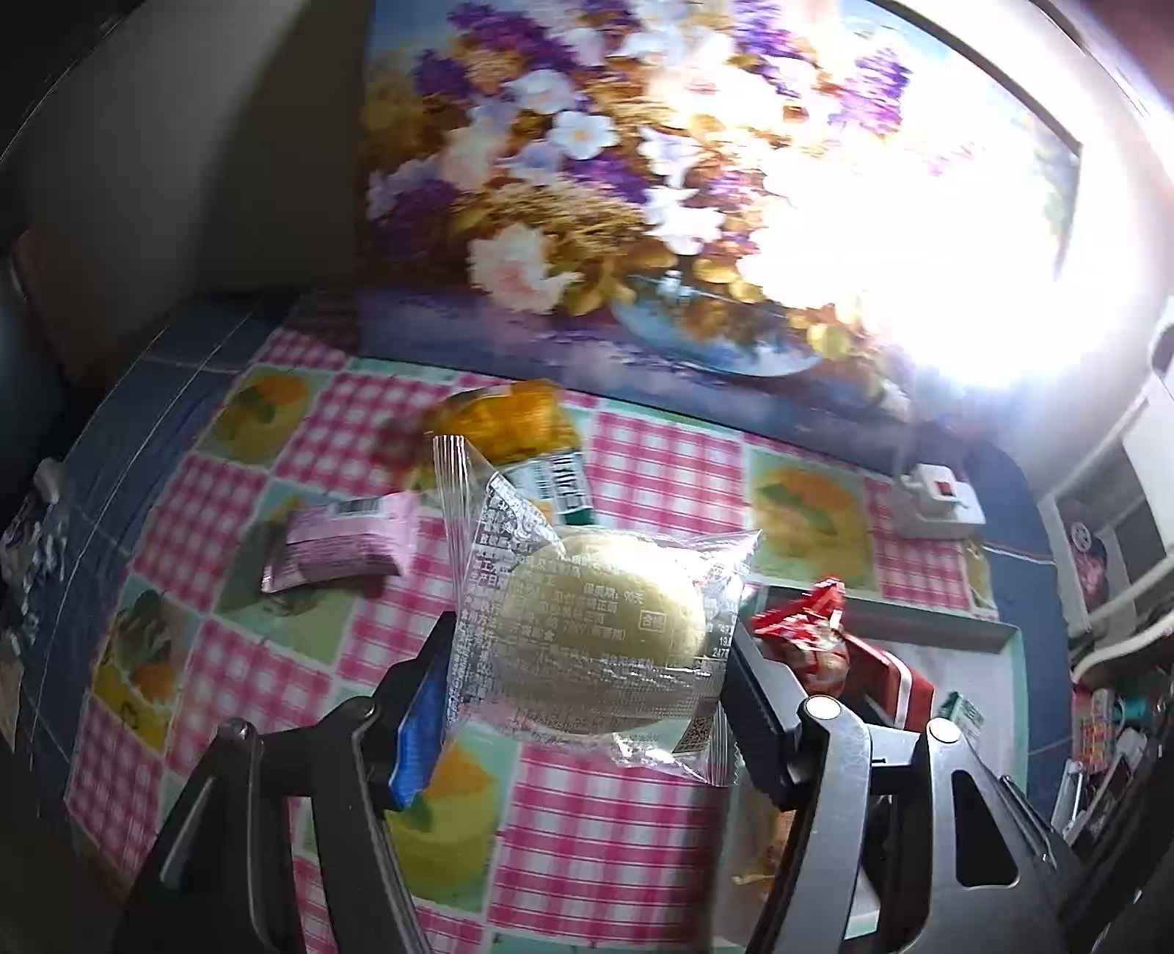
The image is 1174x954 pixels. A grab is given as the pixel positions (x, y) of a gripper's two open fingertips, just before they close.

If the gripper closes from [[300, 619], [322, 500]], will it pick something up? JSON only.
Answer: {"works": true}

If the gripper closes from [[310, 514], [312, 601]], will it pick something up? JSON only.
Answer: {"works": true}

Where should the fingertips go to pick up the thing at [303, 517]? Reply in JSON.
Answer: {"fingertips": [[374, 605], [376, 492]]}

